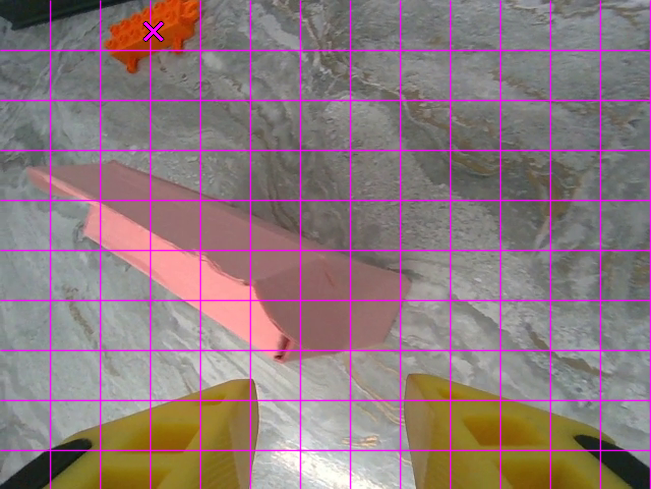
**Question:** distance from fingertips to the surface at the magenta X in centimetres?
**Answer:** 39.4

